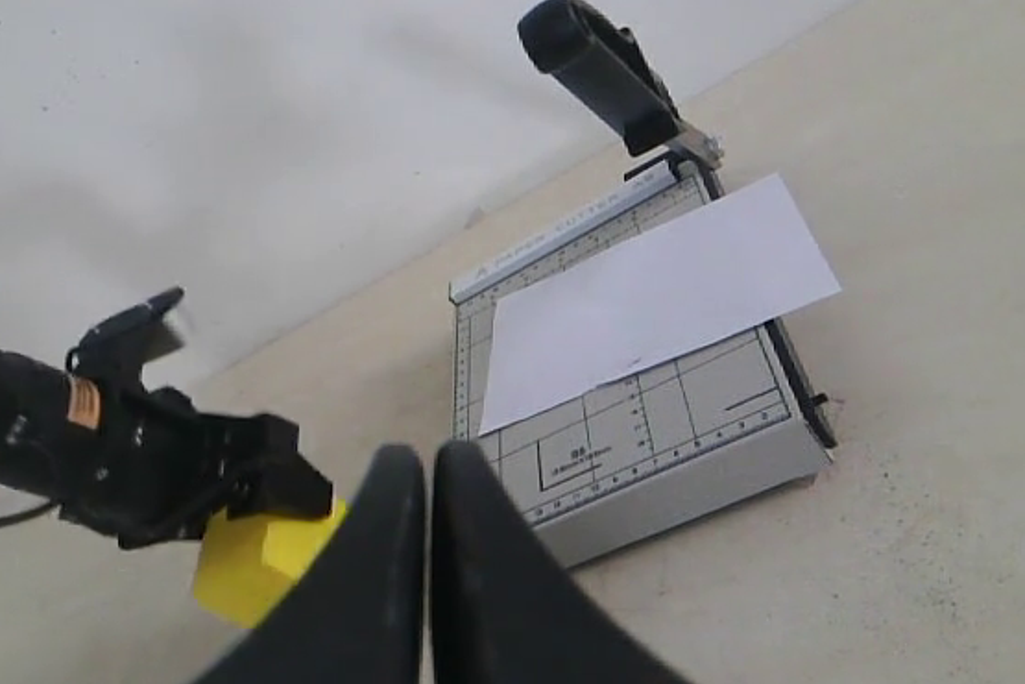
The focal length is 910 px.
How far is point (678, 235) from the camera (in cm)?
49.8
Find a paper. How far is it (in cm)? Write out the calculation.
Position in the image: (726, 267)
Opposite edges: (490, 366), (809, 232)
Apparent size = sqrt((809 - 490)^2 + (366 - 232)^2) = 346 px
Real size ≈ 18.4 cm
Distance = focal length * real size / apparent size = 910 * 18.4 / 346 = 48.4 cm
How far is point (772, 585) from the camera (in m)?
0.369
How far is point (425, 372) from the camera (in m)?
0.640
